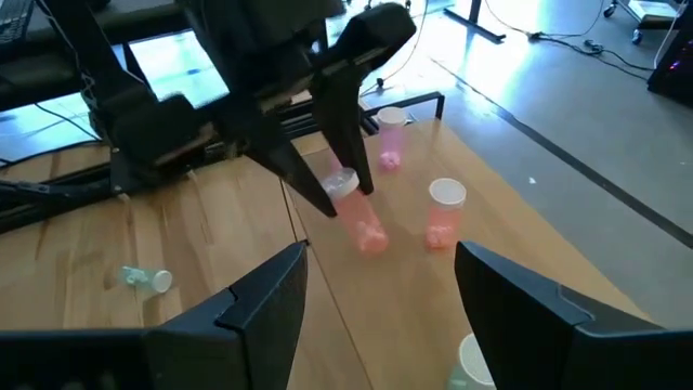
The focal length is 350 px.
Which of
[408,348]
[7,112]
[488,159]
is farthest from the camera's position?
[488,159]

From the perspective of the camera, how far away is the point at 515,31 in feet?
9.091

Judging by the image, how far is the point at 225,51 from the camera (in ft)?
0.597

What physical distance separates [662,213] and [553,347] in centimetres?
194.0

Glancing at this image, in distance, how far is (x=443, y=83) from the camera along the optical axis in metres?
2.315

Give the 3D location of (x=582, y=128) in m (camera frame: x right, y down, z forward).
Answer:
(1.267, -0.371, 1.925)

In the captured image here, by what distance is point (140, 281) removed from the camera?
44.8 cm

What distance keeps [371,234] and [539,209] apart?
1.523 meters

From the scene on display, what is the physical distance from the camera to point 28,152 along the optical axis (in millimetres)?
647

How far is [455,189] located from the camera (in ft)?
0.838

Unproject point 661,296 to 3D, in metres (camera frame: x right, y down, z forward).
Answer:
(1.109, 0.363, 1.251)

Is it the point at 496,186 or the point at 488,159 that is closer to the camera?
the point at 496,186

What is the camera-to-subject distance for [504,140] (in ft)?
6.193

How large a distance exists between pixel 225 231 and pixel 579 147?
6.281ft

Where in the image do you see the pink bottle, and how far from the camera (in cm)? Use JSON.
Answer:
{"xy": [357, 211], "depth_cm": 23.5}

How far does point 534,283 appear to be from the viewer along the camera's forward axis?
76 mm

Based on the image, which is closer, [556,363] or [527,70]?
[556,363]

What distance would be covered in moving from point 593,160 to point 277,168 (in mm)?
1985
